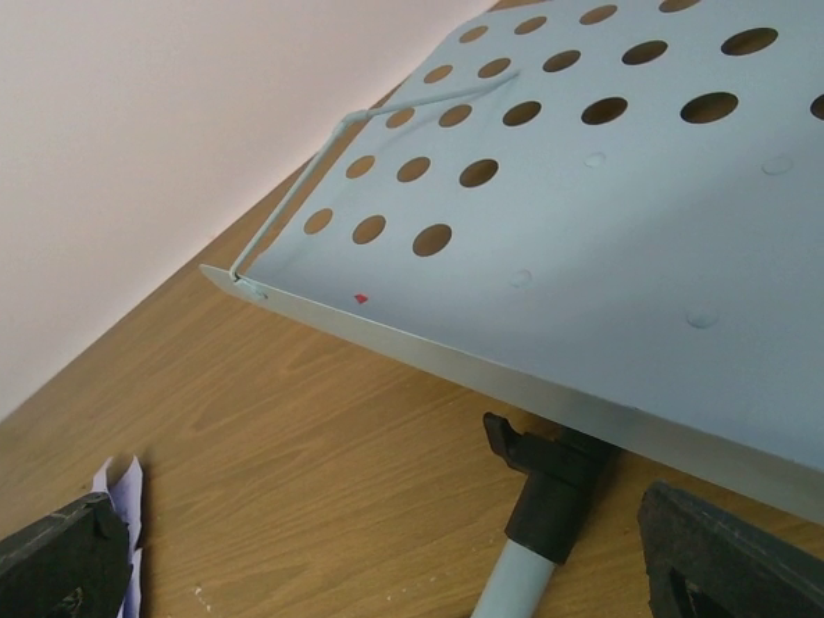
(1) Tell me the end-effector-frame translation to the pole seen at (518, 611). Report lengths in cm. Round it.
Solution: right: 5, down: 11, forward: 6
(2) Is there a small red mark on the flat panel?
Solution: Yes, there is a small red mark near the panel's edge.
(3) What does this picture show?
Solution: A pale metal stand with a perforated, tilted top is mounted on a pole above a wood-look surface, next to a plain light wall, with dark gripper fingers at the lower edges.
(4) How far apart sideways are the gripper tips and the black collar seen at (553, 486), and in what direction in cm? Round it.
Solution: right: 7
